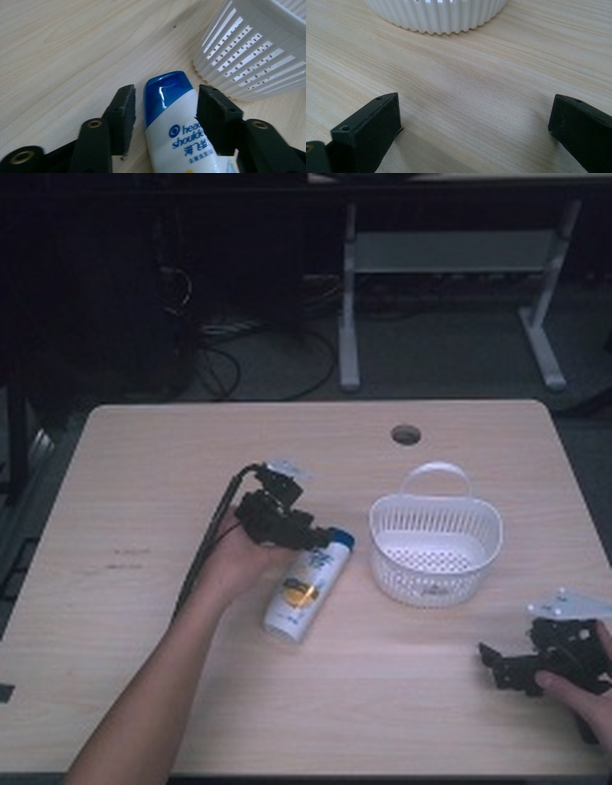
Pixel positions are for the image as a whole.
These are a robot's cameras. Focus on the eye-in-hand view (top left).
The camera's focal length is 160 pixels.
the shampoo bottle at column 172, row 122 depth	121 mm
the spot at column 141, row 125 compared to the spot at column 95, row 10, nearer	the spot at column 141, row 125
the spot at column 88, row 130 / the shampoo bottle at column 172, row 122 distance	72 mm
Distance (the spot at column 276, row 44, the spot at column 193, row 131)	79 mm
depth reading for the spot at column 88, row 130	63 mm
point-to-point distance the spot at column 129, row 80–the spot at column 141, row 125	48 mm
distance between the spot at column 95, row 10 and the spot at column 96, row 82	98 mm
